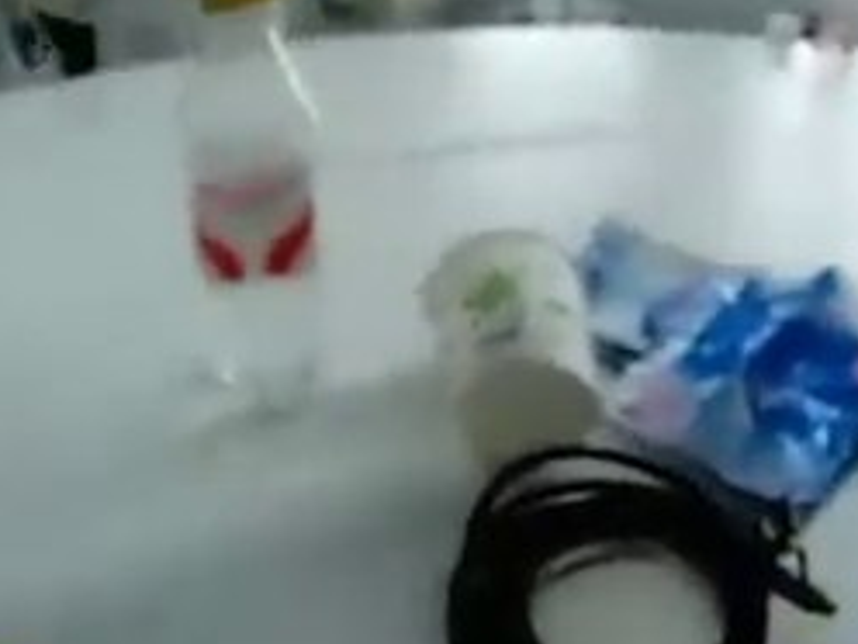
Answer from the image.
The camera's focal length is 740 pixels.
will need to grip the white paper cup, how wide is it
roughly 5.6 centimetres
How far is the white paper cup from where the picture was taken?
Maybe 27.8 centimetres.
